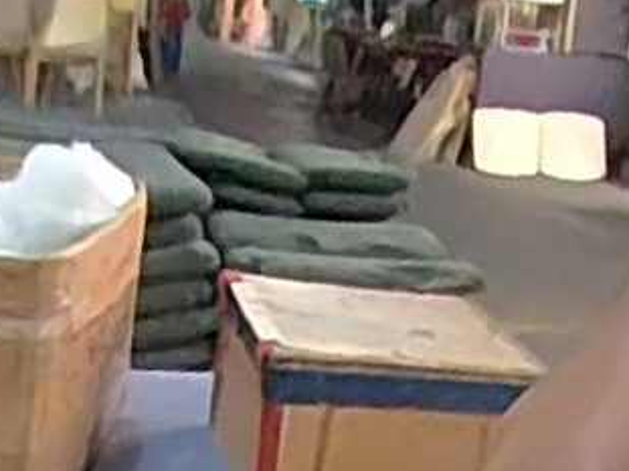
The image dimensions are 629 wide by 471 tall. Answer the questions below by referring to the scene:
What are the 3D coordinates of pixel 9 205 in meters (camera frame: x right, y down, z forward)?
(-0.209, -0.021, 0.938)

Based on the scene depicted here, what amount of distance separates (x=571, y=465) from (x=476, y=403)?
72.9cm

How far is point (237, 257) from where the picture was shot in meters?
2.508

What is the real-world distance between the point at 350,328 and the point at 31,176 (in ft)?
0.863

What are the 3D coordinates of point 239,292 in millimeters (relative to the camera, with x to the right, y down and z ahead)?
(-57, 43, 1039)

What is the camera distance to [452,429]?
3.070 feet

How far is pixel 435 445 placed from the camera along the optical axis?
0.937 metres

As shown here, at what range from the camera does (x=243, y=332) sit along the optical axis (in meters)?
1.034

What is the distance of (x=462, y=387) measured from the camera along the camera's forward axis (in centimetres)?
94.3

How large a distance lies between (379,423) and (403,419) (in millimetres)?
17

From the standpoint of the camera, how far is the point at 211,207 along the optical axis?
8.190ft

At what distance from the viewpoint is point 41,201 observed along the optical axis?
950 millimetres

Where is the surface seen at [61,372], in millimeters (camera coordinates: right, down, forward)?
(-157, 85, 847)

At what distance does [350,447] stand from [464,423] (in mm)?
81

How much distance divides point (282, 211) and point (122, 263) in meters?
1.777

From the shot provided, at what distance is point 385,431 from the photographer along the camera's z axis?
0.927 meters

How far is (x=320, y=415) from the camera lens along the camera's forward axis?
0.911 metres
